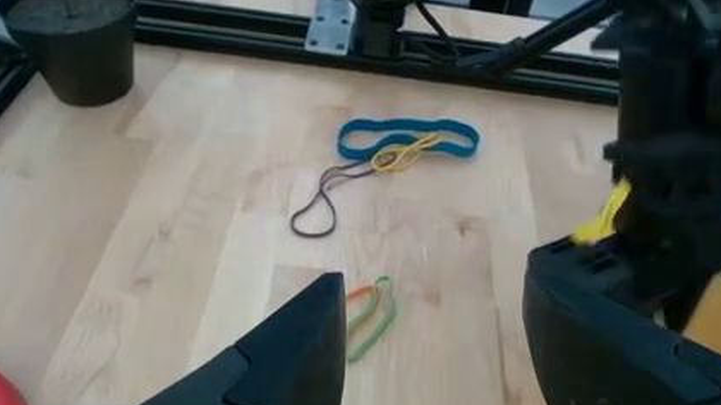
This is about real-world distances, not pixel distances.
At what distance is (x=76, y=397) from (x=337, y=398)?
1.188ft

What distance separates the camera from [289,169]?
0.55 metres

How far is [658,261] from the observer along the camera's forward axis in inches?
12.37

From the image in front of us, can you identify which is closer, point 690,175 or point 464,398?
point 690,175

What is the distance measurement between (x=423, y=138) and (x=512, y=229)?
0.439 ft

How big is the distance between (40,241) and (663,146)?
1.525 ft

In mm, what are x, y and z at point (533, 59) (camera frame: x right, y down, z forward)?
(204, -169, 643)

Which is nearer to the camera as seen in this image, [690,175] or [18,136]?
[690,175]

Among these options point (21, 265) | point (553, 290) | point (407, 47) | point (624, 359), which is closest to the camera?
point (624, 359)

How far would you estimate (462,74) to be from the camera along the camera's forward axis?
2.150 feet

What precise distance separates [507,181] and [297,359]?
0.52 m

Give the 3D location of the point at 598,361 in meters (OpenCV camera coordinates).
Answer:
(0.033, 0.022, 0.076)

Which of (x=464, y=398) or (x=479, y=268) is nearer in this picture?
(x=464, y=398)

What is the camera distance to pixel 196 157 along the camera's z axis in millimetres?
545

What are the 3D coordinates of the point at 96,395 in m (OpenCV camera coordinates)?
(-0.181, 0.133, 0.389)

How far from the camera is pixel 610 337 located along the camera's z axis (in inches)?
2.92

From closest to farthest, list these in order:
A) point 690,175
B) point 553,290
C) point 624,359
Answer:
point 624,359 → point 553,290 → point 690,175

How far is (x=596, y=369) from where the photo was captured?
0.08 meters

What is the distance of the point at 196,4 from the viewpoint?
0.68 meters

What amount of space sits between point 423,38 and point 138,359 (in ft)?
1.57

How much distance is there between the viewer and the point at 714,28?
250 mm

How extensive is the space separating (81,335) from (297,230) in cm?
18.5

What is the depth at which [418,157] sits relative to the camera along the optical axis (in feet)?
1.89
